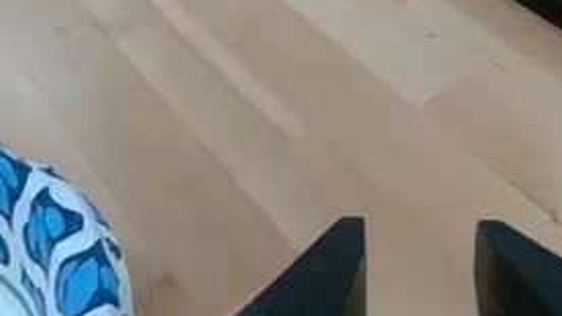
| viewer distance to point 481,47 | 0.36 m |
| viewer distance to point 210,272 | 0.29 m |
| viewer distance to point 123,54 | 0.39 m |
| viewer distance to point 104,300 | 0.17 m |
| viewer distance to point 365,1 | 0.39 m |
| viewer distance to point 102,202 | 0.32 m |
